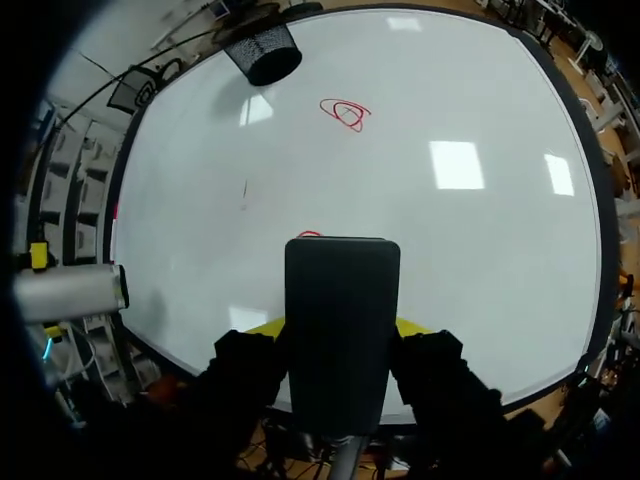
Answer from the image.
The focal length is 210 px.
Prompt: How much is the distance from pixel <170, 186> to pixel <289, 95>? Measure in cm.
Response: 21.2

Prompt: how far away is pixel <289, 95> from the camera in this shot
Measure in cm.
Response: 19.8

Prompt: Using depth, how far is pixel <296, 165> from pixel <467, 336>? Measure in cm.
Response: 22.3

